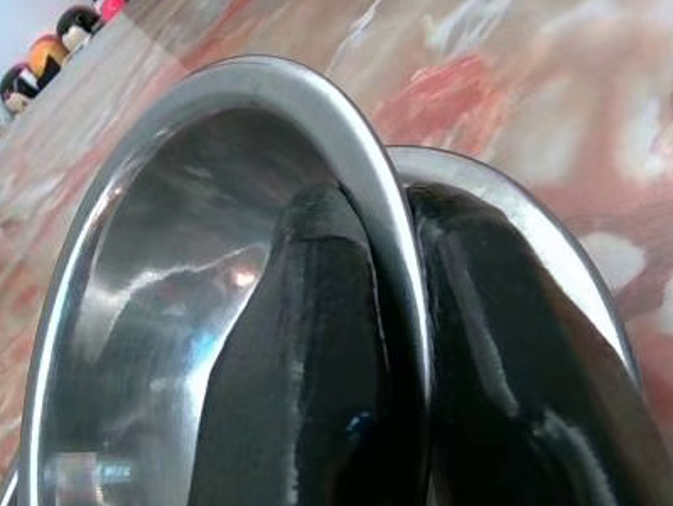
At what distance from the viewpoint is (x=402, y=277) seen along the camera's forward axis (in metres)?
0.07

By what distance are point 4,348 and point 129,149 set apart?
0.36 meters

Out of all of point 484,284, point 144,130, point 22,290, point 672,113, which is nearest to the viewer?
point 484,284

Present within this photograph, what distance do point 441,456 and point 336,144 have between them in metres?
0.04

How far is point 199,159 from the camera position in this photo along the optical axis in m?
0.14

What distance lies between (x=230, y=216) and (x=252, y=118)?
1.36 inches

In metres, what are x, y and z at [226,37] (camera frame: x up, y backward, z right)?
(0.163, -0.516, -0.084)

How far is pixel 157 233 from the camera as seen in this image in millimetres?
151

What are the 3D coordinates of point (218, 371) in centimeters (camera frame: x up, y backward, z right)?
(-1.2, -6.9, -1.2)

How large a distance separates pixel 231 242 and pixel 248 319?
0.09 metres

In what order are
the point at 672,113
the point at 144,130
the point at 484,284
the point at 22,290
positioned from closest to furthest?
1. the point at 484,284
2. the point at 144,130
3. the point at 672,113
4. the point at 22,290

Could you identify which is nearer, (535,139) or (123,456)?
(123,456)

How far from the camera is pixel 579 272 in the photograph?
0.12m

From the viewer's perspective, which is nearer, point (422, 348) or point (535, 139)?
point (422, 348)

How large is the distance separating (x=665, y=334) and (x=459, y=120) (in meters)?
0.12

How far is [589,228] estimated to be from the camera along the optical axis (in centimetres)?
16.8

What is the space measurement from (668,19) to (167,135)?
5.89 inches

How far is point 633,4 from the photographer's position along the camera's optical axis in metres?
0.21

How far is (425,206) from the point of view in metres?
0.09

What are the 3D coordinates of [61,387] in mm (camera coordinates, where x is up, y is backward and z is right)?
(-31, -154, -64)

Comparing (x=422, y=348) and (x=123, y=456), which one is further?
(x=123, y=456)

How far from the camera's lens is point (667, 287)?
0.471ft

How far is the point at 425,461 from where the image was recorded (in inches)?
2.75
